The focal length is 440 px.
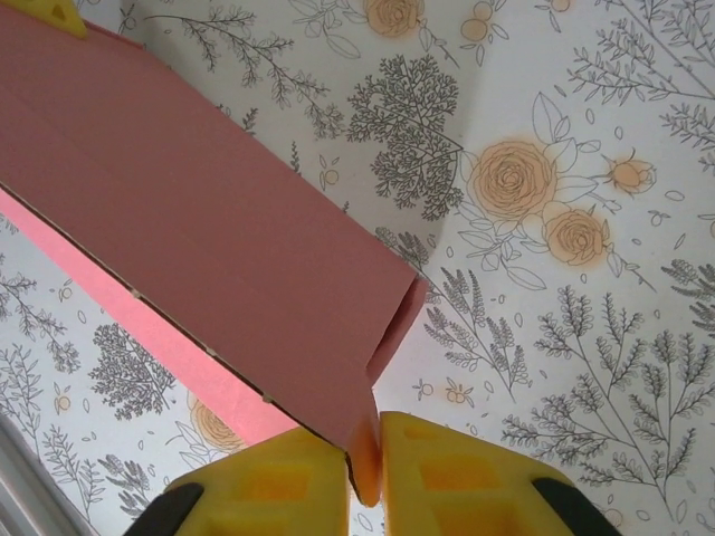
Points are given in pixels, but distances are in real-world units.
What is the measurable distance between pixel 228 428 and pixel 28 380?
0.418 ft

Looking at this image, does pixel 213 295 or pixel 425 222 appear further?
pixel 425 222

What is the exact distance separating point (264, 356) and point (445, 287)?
5.99 inches

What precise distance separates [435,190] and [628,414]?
0.475 feet

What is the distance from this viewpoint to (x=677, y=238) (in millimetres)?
206

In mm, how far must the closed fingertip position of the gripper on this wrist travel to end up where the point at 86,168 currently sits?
84

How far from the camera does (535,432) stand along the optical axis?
21.6 cm

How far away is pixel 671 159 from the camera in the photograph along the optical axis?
20.5 centimetres

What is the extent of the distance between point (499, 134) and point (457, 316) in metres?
0.09

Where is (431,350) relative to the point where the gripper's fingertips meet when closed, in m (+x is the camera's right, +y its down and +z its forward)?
(0.035, 0.006, 0.130)

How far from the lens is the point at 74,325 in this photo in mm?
251

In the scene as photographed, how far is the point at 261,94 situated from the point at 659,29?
19.8 centimetres

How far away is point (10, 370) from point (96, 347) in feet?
0.20

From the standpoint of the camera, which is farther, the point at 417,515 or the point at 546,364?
the point at 546,364

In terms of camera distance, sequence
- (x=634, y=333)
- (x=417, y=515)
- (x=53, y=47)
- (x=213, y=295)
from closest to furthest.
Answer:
(x=417, y=515)
(x=213, y=295)
(x=53, y=47)
(x=634, y=333)

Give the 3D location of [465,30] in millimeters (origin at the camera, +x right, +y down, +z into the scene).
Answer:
(53, -119, 218)

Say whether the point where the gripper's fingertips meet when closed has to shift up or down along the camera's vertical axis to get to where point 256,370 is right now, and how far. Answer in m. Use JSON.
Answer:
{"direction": "up", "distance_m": 0.017}

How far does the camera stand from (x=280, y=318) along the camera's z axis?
3.77 inches

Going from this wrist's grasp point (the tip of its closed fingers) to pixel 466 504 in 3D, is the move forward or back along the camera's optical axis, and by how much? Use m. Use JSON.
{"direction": "back", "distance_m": 0.035}

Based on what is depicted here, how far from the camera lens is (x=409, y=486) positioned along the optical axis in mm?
63

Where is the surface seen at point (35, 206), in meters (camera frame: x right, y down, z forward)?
(-0.058, -0.011, 0.077)

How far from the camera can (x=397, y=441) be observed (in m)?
0.08

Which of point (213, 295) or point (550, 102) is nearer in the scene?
point (213, 295)

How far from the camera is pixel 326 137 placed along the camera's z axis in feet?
0.75

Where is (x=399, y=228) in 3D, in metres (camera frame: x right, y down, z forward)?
(0.020, -0.020, 0.224)

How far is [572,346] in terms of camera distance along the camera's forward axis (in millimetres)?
213

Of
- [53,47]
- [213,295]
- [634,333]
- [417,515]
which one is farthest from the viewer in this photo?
[634,333]
